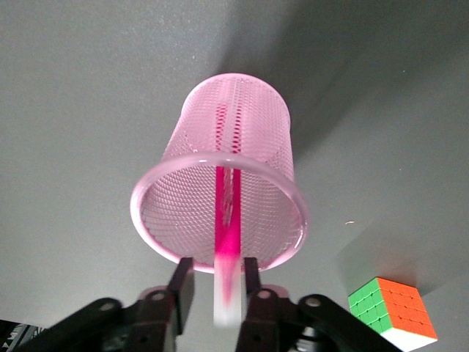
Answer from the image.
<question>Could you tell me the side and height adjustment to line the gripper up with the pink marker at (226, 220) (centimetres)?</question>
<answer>Right 0.5 cm, up 4.2 cm</answer>
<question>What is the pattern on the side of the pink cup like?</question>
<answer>It has a fine mesh of small holes all over it.</answer>
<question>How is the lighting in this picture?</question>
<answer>Dim, with soft shadows</answer>
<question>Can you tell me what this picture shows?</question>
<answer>A black gripper is at a pink and white stick-like item in front of a pink mesh cup on a grey surface, with a puzzle cube showing green, orange and white off to the right.</answer>
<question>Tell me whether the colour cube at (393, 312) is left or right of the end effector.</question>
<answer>Right</answer>
